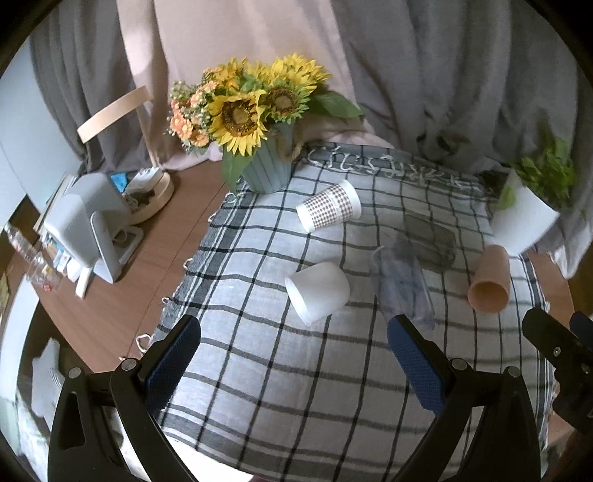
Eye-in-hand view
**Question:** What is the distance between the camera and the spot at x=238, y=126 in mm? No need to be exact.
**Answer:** The distance between the lens and the spot at x=238, y=126 is 276 mm.

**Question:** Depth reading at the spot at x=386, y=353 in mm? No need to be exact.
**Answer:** Relative to the camera, the spot at x=386, y=353 sits at a depth of 259 mm.

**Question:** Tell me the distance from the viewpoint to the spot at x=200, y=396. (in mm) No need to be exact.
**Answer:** In camera coordinates, the spot at x=200, y=396 has a depth of 239 mm.

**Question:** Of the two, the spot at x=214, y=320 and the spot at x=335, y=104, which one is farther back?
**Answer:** Comparing the spot at x=335, y=104 and the spot at x=214, y=320, the more distant object is the spot at x=335, y=104.

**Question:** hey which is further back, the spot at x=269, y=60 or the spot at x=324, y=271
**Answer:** Measured from the camera, the farther of the spot at x=269, y=60 and the spot at x=324, y=271 is the spot at x=269, y=60.

